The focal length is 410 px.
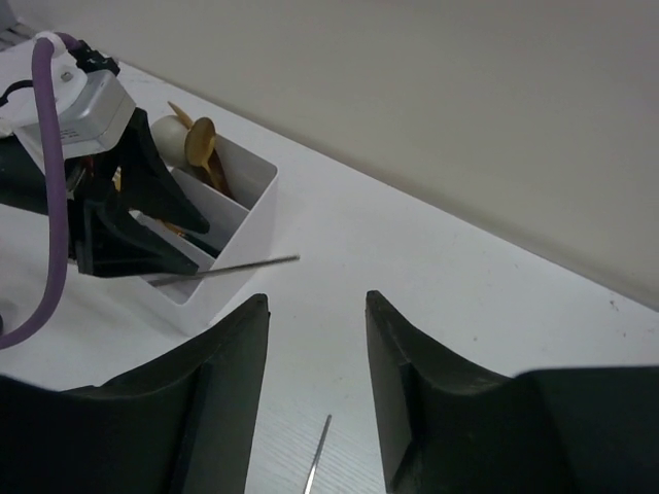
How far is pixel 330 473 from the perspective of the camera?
0.36 meters

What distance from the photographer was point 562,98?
418mm

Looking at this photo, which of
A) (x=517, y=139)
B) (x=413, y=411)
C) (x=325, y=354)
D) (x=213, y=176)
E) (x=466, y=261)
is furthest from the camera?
(x=466, y=261)

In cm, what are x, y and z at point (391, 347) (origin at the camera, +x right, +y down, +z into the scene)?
(1.4, 2.2, 9.2)

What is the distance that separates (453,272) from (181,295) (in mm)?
325

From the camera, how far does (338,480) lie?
0.36 meters

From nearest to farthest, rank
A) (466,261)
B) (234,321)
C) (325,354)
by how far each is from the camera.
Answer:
(234,321)
(325,354)
(466,261)

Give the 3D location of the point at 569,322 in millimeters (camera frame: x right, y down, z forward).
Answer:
(294, 90, 497)

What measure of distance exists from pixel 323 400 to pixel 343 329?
80 millimetres

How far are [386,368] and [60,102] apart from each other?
0.21 metres

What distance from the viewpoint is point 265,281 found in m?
0.47

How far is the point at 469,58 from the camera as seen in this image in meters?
0.43

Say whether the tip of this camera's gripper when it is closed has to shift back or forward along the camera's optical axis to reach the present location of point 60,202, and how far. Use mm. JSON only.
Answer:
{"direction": "forward", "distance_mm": 68}

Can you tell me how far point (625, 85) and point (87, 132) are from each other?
457 millimetres

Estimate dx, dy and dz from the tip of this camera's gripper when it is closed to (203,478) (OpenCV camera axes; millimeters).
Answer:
(-18, 22, -76)

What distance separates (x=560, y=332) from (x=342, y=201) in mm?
318

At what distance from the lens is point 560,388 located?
0.107 feet

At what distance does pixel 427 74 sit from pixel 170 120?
0.29 meters

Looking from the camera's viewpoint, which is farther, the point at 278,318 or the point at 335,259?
the point at 335,259

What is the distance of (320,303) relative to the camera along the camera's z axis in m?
0.46

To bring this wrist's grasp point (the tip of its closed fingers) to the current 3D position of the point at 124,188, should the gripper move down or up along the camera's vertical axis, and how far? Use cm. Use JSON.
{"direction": "up", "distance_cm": 6.9}

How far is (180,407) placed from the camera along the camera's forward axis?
0.06 meters

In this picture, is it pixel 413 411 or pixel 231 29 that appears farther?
pixel 231 29

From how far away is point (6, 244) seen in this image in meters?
0.45

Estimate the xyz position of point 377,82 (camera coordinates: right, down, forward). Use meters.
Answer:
(0.056, -0.206, 0.499)

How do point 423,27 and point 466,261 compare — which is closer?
point 423,27

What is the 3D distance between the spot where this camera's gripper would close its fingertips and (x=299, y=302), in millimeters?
314
